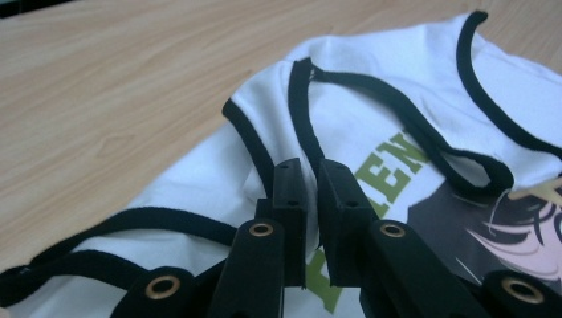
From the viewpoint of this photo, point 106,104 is 18 cm away.
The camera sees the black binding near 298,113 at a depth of 15 cm.
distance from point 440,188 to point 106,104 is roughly 20 cm
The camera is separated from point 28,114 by 17 cm.
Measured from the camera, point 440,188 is 15 cm away.
